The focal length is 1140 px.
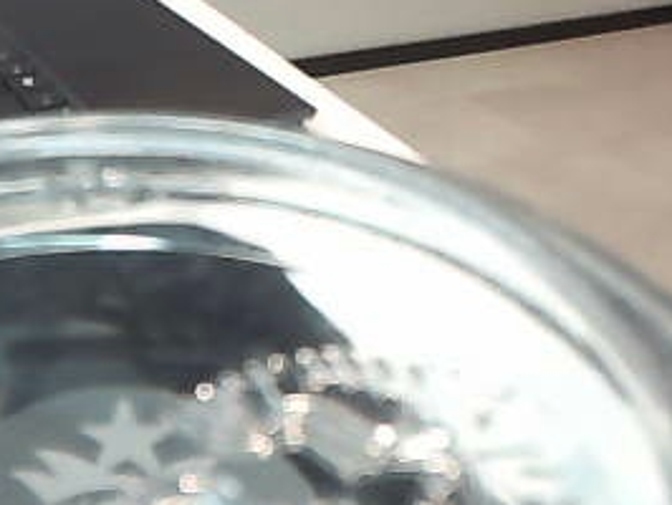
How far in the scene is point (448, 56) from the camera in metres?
2.822

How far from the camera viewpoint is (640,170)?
2.392 meters

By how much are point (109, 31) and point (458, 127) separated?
2029 millimetres

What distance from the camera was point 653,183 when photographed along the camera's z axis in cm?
233.4

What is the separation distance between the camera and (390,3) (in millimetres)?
2543

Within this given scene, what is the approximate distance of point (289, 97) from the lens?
477mm

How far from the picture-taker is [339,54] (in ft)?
8.459

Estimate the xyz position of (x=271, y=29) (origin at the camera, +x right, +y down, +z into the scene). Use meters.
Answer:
(-0.135, -0.473, 2.397)

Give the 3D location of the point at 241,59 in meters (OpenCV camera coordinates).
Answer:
(-0.043, -0.087, 0.511)

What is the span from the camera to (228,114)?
45.0cm

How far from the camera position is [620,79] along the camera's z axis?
286.2 cm

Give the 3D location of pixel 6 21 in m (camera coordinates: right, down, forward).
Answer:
(-0.156, -0.109, 0.527)

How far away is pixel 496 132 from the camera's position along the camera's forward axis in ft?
8.255

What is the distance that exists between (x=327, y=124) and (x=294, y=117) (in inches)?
0.57

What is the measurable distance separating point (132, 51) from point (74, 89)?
5.5cm
